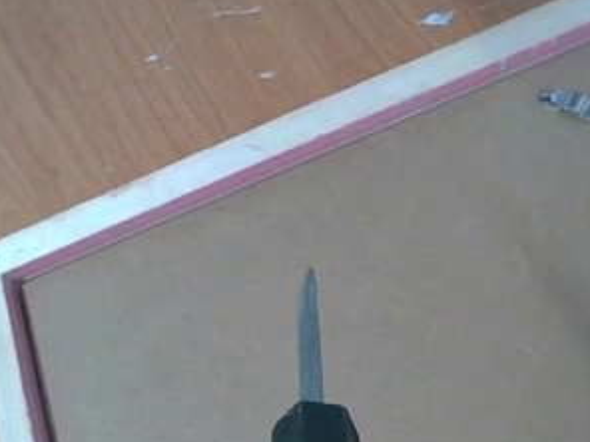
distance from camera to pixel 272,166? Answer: 0.290 meters
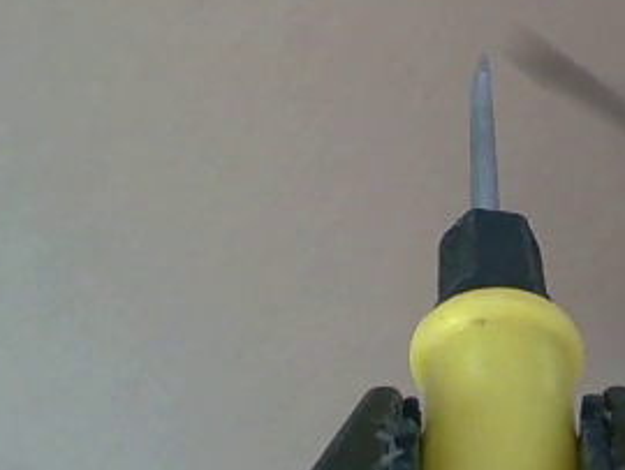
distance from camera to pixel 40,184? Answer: 0.197 meters
